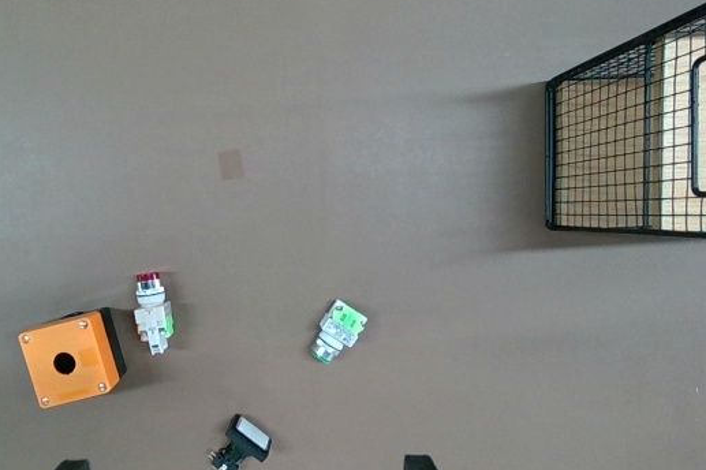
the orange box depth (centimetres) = 51.1
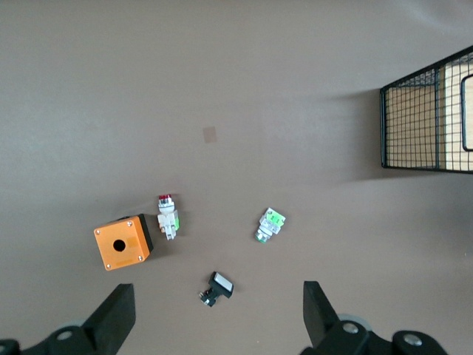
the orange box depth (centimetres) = 50.0
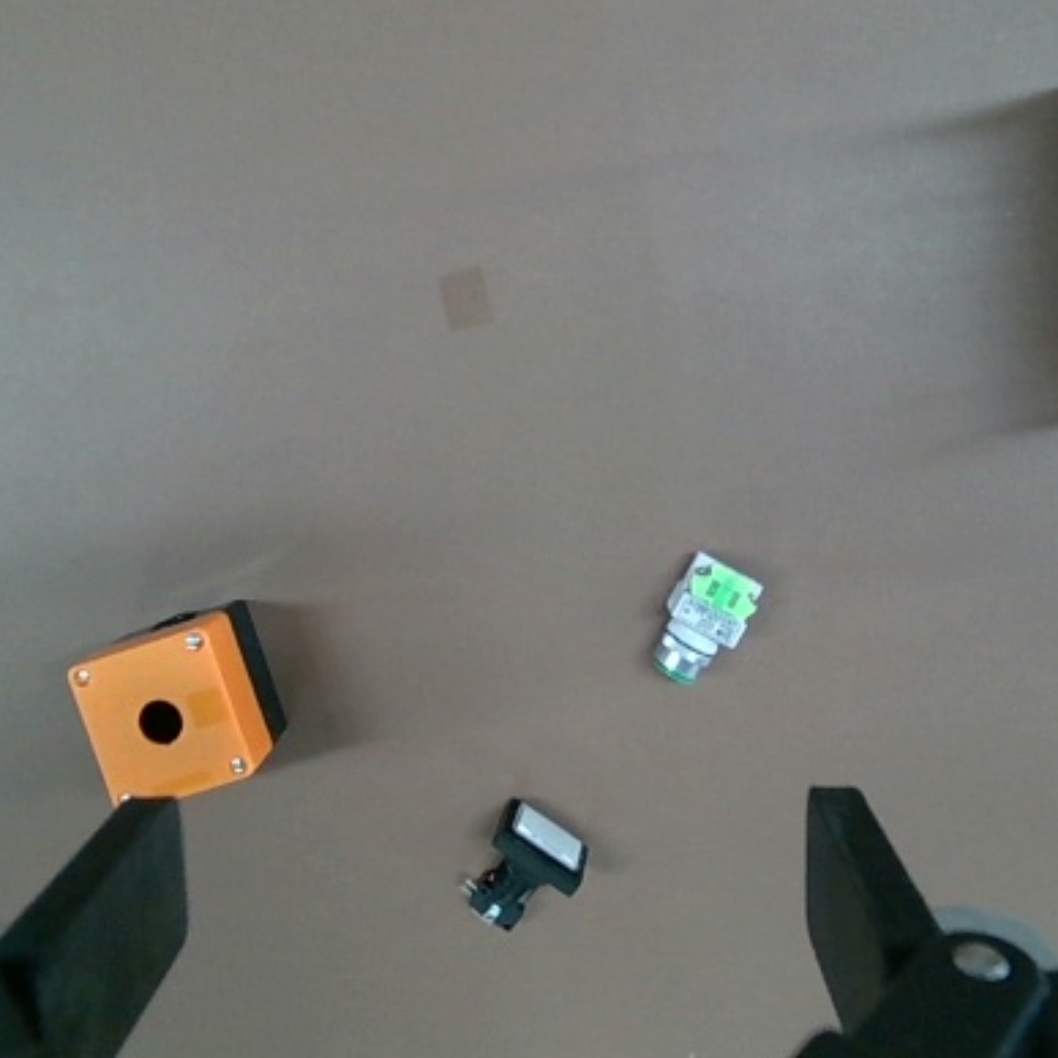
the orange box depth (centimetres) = 50.8
